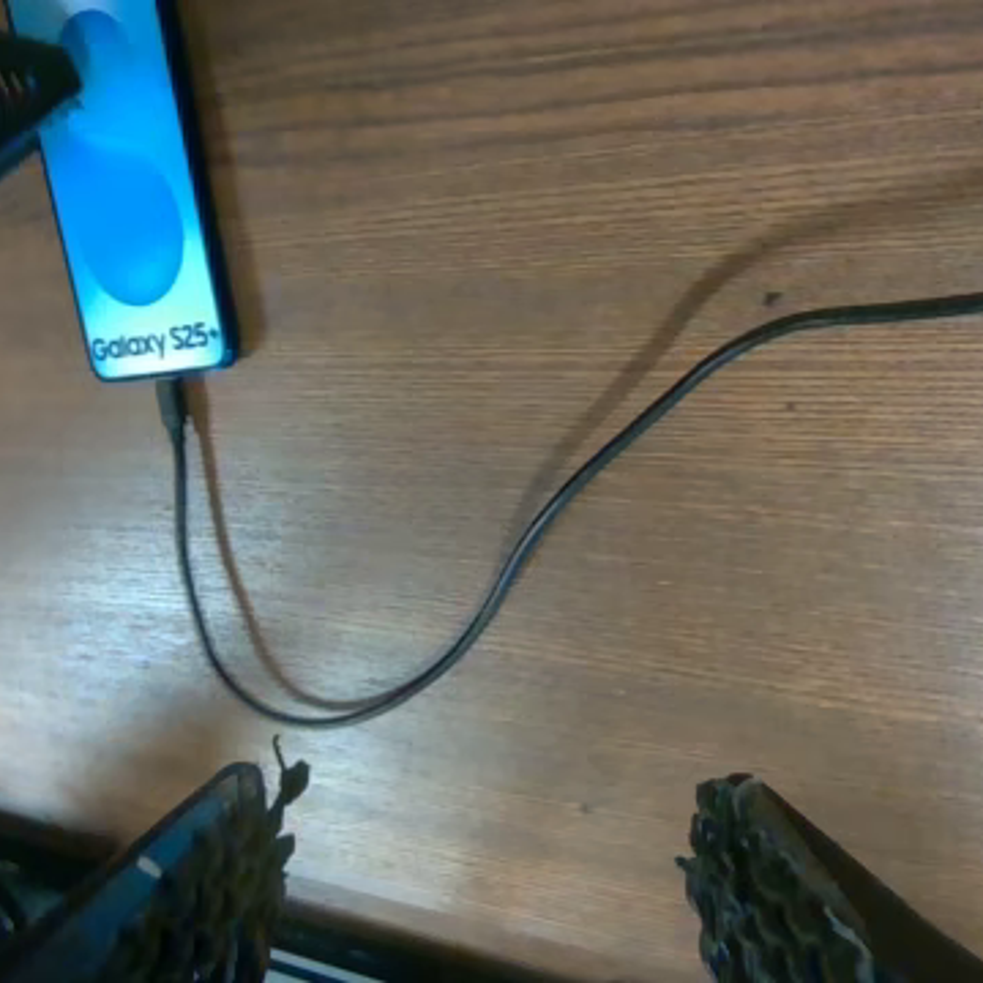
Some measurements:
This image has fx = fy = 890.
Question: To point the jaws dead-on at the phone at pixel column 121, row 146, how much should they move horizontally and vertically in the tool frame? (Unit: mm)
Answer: 138 mm to the left, 52 mm up

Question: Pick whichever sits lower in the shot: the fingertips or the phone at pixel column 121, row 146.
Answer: the fingertips

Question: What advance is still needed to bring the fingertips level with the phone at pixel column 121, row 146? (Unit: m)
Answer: 0.274 m

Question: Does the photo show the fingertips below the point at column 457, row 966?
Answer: no

